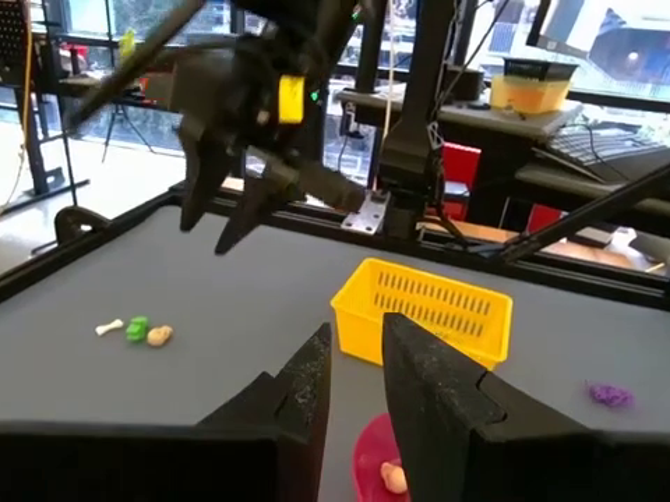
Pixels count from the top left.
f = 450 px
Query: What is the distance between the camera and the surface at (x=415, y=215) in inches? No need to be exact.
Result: Depth: 25 inches.
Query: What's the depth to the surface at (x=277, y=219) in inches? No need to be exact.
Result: 27 inches, roughly.
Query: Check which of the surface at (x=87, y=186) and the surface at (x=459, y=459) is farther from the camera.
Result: That's the surface at (x=87, y=186).
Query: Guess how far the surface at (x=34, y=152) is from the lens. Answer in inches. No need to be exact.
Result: 103 inches, roughly.
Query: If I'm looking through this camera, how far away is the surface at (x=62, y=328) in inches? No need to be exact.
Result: Depth: 16 inches.
